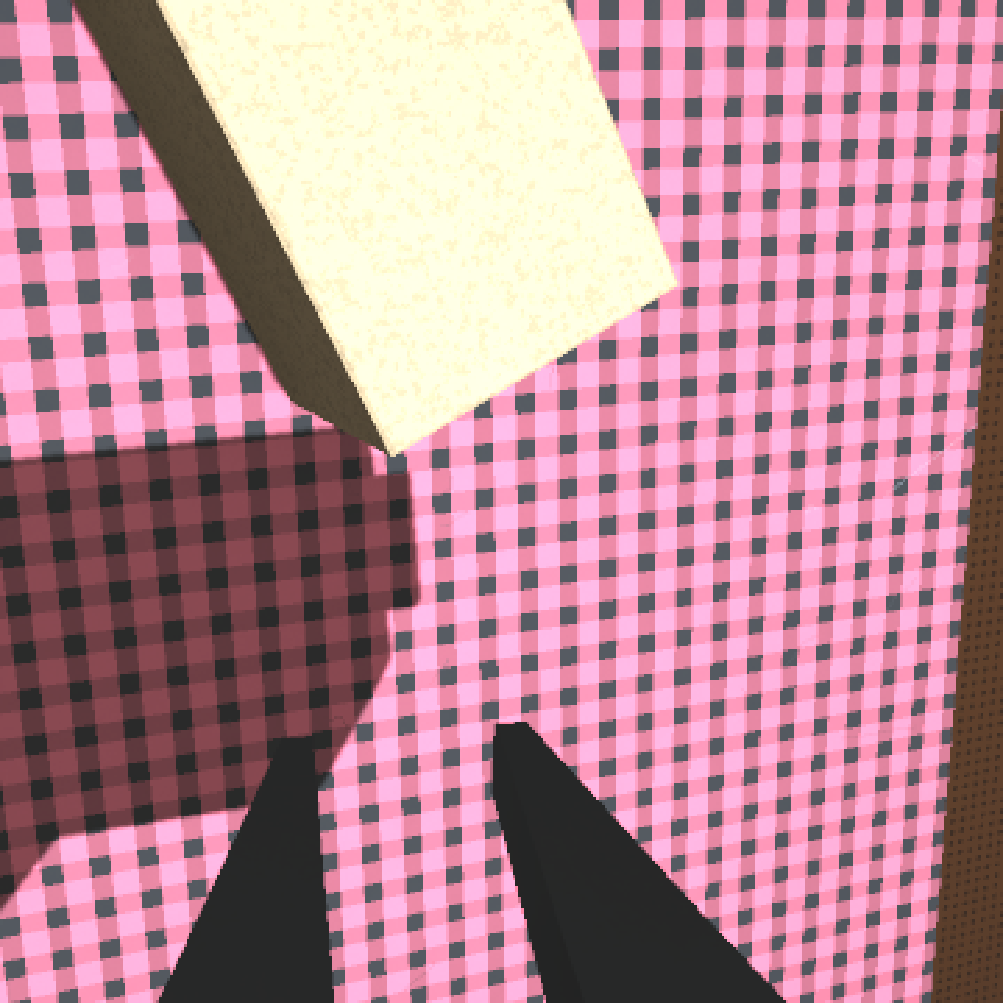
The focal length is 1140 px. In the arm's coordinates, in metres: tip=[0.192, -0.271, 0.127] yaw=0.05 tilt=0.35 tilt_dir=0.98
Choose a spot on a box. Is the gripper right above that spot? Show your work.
Box: pixel (394, 190)
Spot straight below the gripper: (196, 492)
Error right in the image ≈ 0.023 m
Error up in the image ≈ 0.059 m
Image right, in the arm's axes = (cos(yaw), sin(yaw)) = (cos(0.05), sin(0.05)) = (0.999, 0.050)
Image up, in the arm's axes = (-sin(yaw), cos(yaw)) = (-0.050, 0.999)
Move = error right × image right + error up × image up = 0.023 × (0.999, 0.050) + 0.059 × (-0.050, 0.999) = (0.020, 0.060) m
New position = tip + move = (0.192, -0.271) + (0.020, 0.060) = (0.212, -0.211) m
Length of the move = √(0.020² + 0.060²) = 0.063 m
Lined up (within 0.02 m)? 0.063 ≥ 0.02, so no
